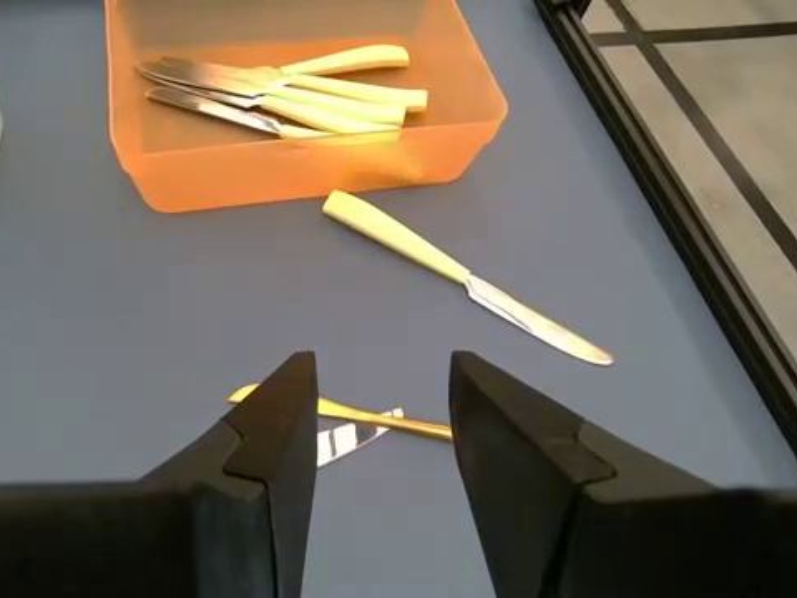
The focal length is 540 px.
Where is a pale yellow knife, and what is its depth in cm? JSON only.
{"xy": [346, 208], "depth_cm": 36.9}
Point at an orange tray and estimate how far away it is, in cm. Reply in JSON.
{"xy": [205, 165], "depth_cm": 32.8}
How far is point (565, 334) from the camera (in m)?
0.359
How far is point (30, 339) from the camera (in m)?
0.322
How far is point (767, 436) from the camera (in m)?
0.339
